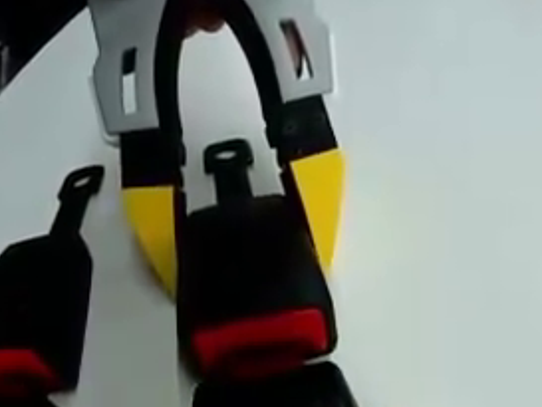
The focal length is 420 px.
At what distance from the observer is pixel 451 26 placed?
441mm

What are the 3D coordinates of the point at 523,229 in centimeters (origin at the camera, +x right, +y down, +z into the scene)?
(12.8, 1.0, 18.6)

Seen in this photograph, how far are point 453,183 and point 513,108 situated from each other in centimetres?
12.8

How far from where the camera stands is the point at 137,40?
0.149 m

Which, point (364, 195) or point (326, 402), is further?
point (364, 195)

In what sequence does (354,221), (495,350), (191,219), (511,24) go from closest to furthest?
(495,350) → (191,219) → (354,221) → (511,24)

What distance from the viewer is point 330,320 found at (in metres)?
0.129

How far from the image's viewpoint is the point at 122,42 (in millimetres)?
148

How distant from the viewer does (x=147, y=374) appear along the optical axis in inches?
5.78

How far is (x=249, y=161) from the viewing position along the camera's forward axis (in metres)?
0.239

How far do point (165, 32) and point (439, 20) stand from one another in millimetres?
427

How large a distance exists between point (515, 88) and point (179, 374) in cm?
34.1

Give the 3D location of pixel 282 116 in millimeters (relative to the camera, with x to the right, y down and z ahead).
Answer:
(5, -34, 163)

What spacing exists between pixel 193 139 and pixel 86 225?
0.093 meters

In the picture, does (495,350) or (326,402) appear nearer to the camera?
(326,402)

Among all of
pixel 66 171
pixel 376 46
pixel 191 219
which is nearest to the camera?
pixel 191 219

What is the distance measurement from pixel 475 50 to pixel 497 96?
113 mm

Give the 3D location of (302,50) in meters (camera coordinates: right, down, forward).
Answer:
(0.013, -0.061, 0.160)

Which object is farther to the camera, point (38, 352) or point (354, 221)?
point (354, 221)

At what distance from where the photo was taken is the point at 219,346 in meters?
0.126

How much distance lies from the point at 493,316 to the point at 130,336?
15.1cm

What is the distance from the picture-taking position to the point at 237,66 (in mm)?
377

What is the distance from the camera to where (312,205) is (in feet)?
0.546
